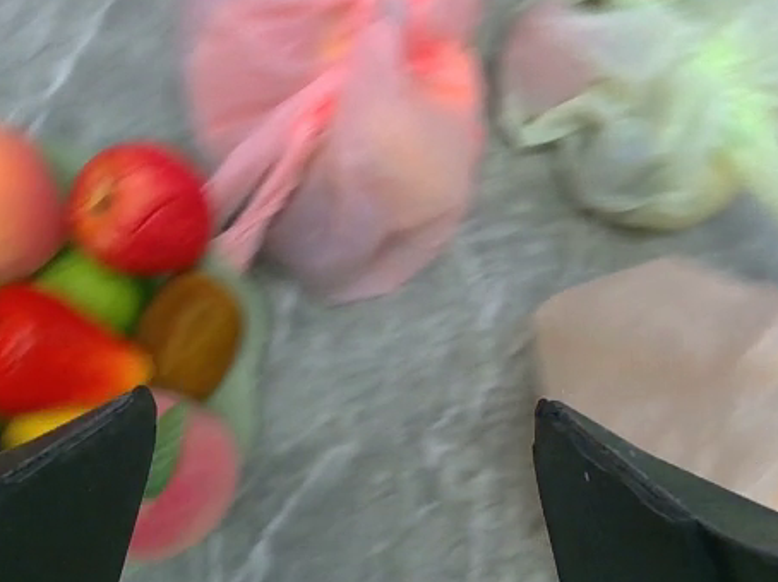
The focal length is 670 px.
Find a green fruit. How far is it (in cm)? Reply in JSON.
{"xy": [103, 293], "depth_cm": 33.8}
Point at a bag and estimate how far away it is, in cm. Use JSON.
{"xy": [335, 77], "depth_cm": 37.7}
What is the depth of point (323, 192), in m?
0.382
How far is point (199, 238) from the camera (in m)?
0.344
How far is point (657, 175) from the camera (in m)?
0.491
